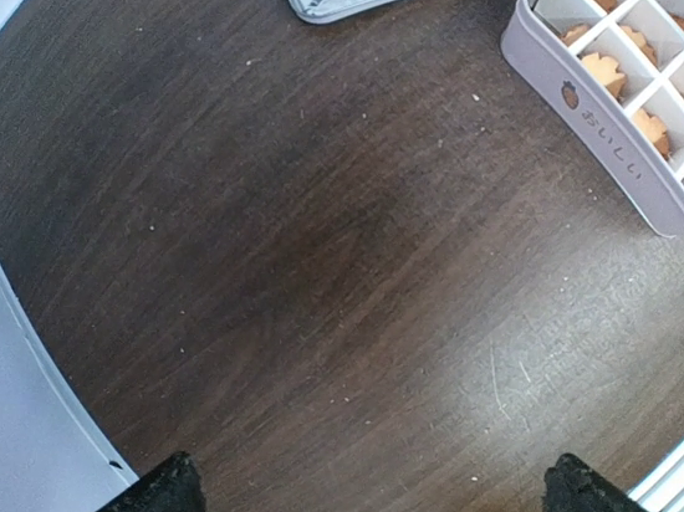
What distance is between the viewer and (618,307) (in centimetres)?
22.7

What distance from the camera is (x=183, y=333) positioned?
0.266 meters

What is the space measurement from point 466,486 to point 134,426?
0.794 ft

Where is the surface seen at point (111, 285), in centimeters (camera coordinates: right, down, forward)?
(-16.8, 2.0, 27.4)

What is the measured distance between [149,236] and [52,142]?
0.452 ft

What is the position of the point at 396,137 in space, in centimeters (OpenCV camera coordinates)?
(3.3, -7.3, 24.8)

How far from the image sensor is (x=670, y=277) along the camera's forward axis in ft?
0.726

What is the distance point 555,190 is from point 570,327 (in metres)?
0.086

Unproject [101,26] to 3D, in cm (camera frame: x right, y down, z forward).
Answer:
(-20.8, -19.5, 28.3)

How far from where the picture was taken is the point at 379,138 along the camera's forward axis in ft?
0.818

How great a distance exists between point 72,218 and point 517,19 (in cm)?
33.4

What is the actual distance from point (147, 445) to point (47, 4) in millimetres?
417

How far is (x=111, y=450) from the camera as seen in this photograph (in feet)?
0.905

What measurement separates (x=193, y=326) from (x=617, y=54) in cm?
31.8

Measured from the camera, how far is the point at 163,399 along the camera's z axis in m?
0.268

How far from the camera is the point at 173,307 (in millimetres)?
267

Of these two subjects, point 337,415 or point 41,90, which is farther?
point 41,90

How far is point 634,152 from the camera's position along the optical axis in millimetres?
189

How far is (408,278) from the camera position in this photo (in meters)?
0.246

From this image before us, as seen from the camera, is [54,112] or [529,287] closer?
[529,287]

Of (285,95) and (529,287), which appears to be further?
(285,95)
